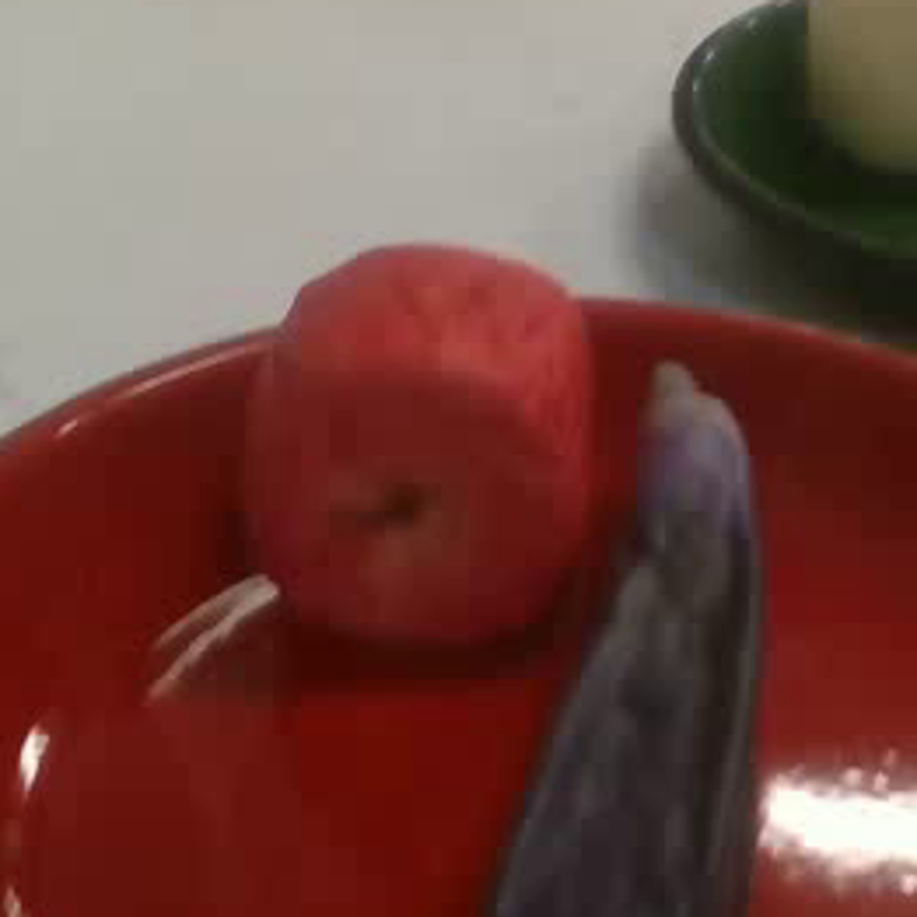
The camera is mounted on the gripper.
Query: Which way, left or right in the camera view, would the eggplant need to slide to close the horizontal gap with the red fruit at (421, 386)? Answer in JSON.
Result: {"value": "left"}
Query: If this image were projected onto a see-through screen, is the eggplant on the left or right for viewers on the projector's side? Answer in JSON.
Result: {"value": "right"}
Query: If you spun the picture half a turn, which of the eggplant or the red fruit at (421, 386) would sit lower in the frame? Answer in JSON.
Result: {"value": "the red fruit"}
